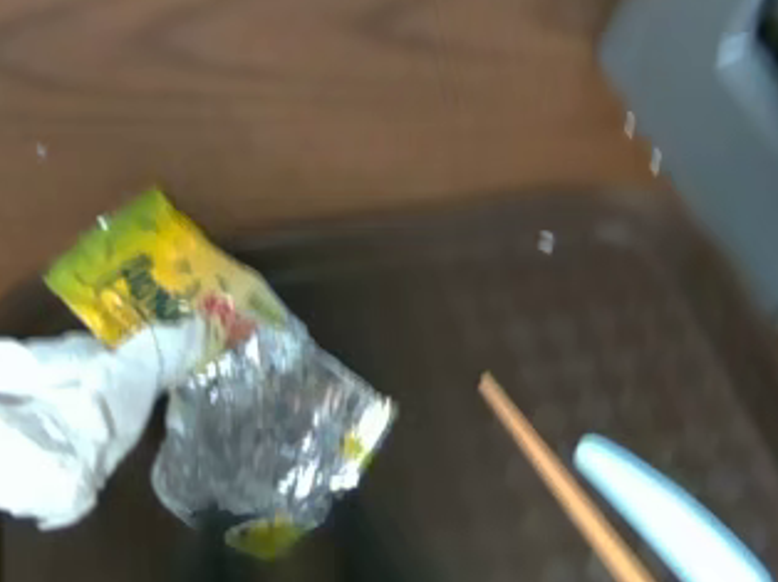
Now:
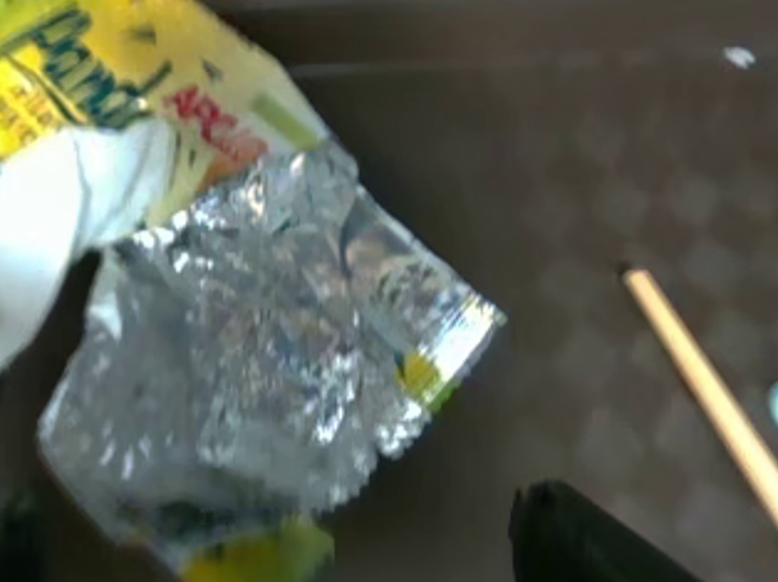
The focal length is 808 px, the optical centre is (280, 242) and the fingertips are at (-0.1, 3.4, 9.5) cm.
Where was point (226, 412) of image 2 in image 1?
[244, 472]
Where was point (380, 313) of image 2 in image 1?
[327, 416]
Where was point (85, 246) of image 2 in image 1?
[161, 390]
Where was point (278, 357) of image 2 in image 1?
[273, 446]
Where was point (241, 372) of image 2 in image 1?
[253, 455]
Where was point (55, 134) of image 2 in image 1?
[140, 331]
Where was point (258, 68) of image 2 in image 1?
[250, 280]
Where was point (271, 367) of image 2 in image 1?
[269, 451]
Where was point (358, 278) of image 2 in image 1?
[314, 398]
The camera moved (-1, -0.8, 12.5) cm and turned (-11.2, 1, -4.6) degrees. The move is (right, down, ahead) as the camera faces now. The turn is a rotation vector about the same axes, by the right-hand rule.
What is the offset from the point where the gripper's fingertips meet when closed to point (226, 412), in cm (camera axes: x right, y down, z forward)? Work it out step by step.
In image 1: (244, 472)
Lens distortion: small
With the camera's turn undone = (244, 472) rotated by (11.2, -1, 4.6) degrees = (220, 305)
Shift in y = 305 − 412 = -107 px
Pixels from centre = 305 − 242 = 63 px
Depth = (focal length × move down − pixels from centre × move ahead) / shift = (808 × (-0.8) − 63 × 12.5) / (-107) = (-646.4 − 787.5) / (-107) = -1433.9 / (-107) = 13.4 cm
Right of the camera = (x − centre x) × depth / focal length = (226 − 280) × 13.4 / 808 = -0.9 cm
Down from the camera = (y − centre y) × depth / focal length = (412 − 242) × 13.4 / 808 = 2.8 cm
From the fingertips = (right, down, depth) − fingertips = (-0.9, 2.8, 13.4) − (-0.1, 3.4, 9.5) = (-0.8, -0.6, 3.9) cm
Between the fingers? no
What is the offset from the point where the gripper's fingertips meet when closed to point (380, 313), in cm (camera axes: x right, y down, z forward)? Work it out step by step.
In image 1: (327, 416)
Lens distortion: small
With the camera's turn undone = (327, 416) rotated by (11.2, -1, 4.6) degrees = (304, 258)
Shift in x = 304 − 380 = -76 px
Pixels from centre = 304 − 280 = 24 px
Depth = (focal length × move right − pixels from centre × move ahead) / shift = (808 × (-1) − 24 × 12.5) / (-76) = (-808 − 300) / (-76) = -1108 / (-76) = 14.6 cm
Right of the camera = (x − centre x) × depth / focal length = (380 − 280) × 14.6 / 808 = 1.8 cm
Down from the camera = (y − centre y) × depth / focal length = (313 − 242) × 14.6 / 808 = 1.3 cm
From the fingertips = (right, down, depth) − fingertips = (1.8, 1.3, 14.6) − (-0.1, 3.4, 9.5) = (1.9, -2.1, 5.1) cm
Between the fingers? no
